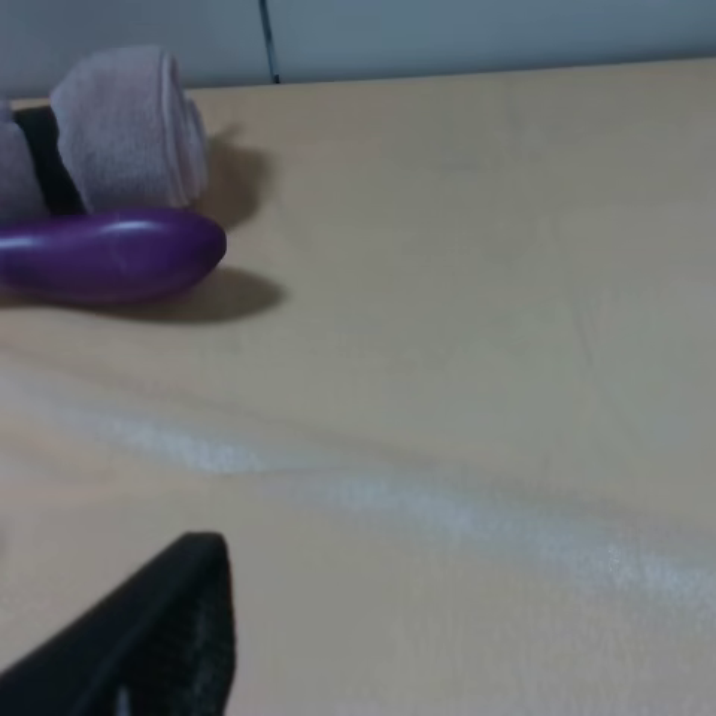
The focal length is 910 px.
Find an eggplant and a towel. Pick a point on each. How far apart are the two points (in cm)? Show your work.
Eggplant: at (109, 257), depth ~ 48.3 cm
Towel: at (129, 129), depth ~ 51.4 cm
Offset across the image ~ 7.5 cm
Depth offset = 51.4 - 48.3 = 3.1 cm
Distance = sqrt(offset across the image**2 + depth offset**2) = sqrt(7.5**2 + 3.1**2) = 8.1 cm
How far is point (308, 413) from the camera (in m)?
0.473
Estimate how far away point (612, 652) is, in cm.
38.5
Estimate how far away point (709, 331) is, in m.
0.511
